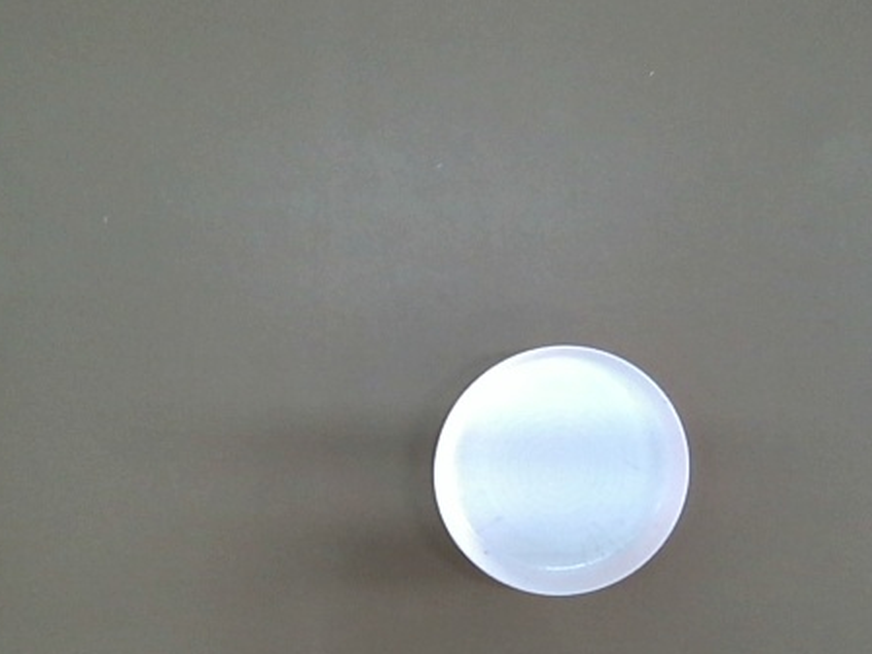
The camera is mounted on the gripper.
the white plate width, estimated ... 184 mm.
